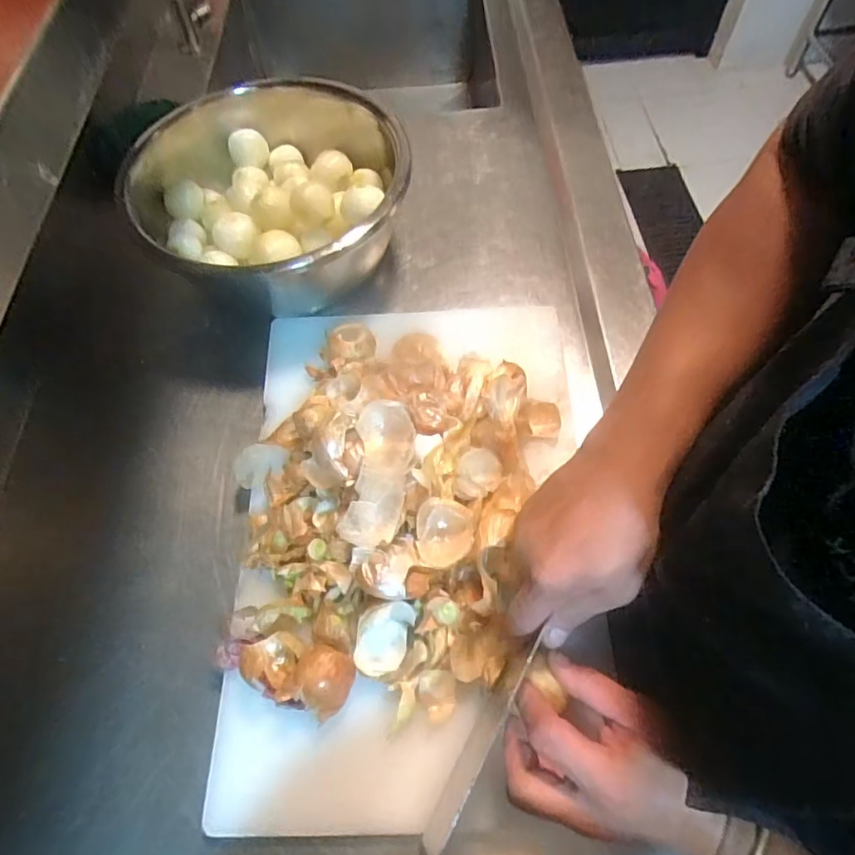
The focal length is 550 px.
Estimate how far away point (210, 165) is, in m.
0.56
